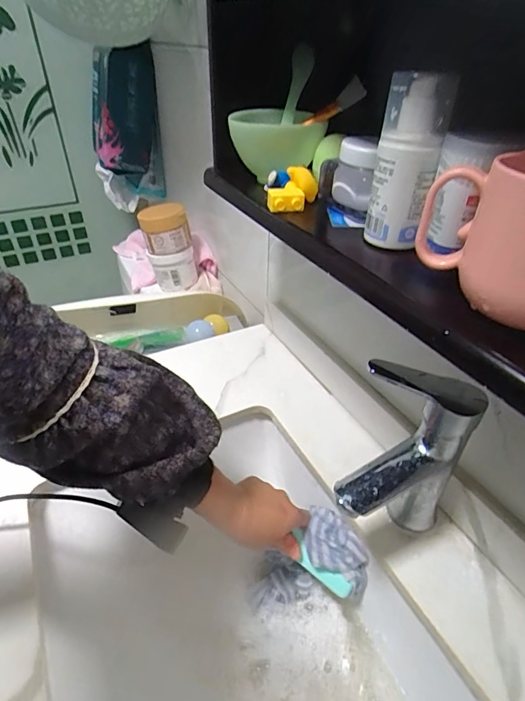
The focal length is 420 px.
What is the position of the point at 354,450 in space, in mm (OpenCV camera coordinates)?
(113, 123, 514)

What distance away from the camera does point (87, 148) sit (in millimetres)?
1142

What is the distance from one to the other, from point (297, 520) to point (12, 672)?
0.284 m

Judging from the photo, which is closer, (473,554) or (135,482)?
(135,482)

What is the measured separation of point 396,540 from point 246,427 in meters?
0.246

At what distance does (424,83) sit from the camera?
0.895ft

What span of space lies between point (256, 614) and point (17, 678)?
0.244m

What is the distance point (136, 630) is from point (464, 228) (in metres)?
0.498

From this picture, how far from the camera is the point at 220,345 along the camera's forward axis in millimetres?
682

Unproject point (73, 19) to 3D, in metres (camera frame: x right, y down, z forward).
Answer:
(-0.289, -0.505, 0.640)

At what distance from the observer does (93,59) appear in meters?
0.978

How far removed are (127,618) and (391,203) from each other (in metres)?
0.492

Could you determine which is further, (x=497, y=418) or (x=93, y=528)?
(x=93, y=528)

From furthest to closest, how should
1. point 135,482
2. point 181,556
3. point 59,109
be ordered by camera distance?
point 59,109
point 181,556
point 135,482

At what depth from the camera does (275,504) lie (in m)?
0.463

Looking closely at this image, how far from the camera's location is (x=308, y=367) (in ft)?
2.145

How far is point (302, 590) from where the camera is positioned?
1.652 feet

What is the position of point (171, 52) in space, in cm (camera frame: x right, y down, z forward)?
(-18.6, -60.7, 85.4)

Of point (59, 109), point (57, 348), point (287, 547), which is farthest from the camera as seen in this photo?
point (59, 109)

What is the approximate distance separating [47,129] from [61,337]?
1.079m

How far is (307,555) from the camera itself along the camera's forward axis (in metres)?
0.480

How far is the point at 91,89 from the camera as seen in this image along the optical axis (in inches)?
40.64

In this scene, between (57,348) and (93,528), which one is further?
(93,528)
